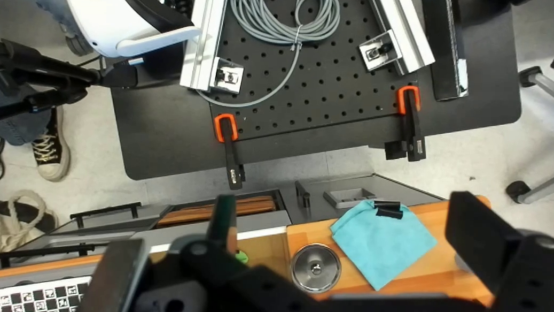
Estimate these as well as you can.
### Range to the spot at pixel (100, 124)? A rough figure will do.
1.32 meters.

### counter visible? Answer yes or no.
Yes.

